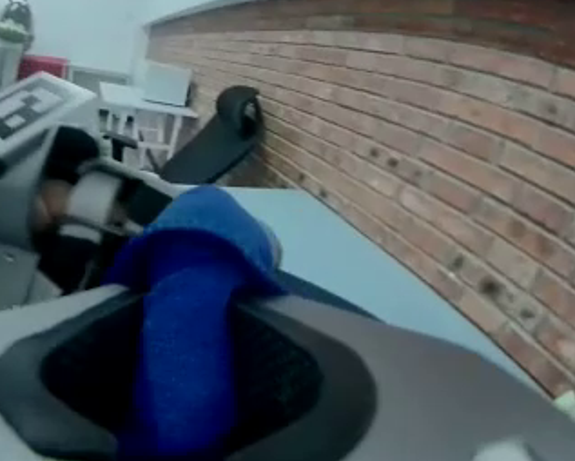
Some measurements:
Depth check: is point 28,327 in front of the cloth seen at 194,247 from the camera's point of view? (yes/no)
Yes
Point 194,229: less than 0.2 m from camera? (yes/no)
Yes
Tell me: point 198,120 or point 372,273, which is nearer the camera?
Point 372,273
